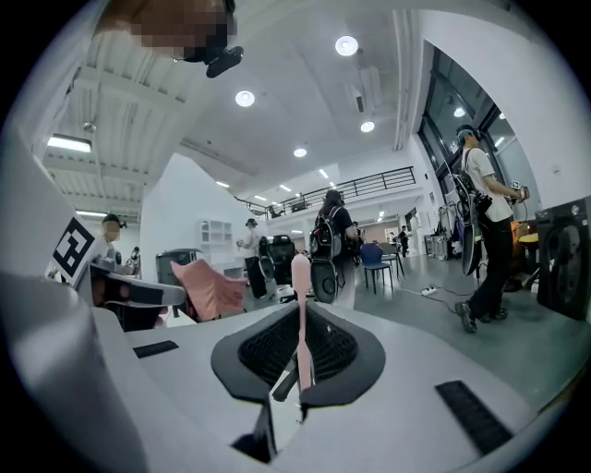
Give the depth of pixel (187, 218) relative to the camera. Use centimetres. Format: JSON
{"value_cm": 270.3}
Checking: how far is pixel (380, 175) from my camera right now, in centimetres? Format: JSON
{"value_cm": 530.7}
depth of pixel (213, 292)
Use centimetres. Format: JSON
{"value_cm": 112.6}
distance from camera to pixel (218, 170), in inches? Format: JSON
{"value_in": 270.2}
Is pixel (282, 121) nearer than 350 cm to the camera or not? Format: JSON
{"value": false}
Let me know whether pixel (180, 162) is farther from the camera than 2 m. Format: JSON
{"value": true}
